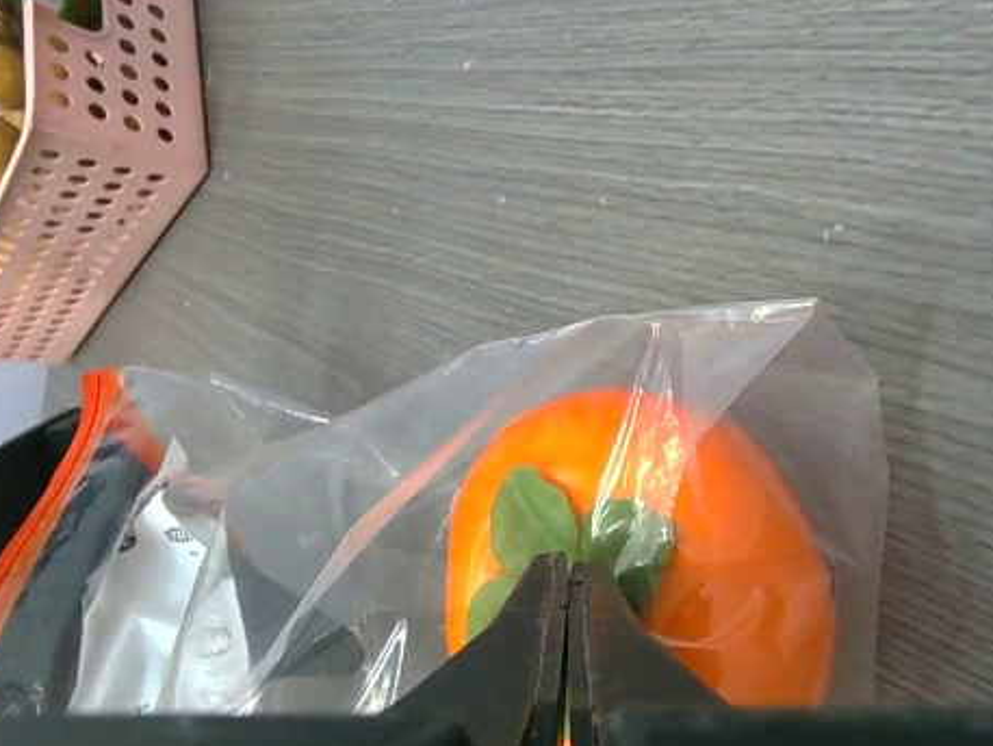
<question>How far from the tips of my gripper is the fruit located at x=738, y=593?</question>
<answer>The fingertips are 3.0 cm from the fruit located at x=738, y=593.</answer>
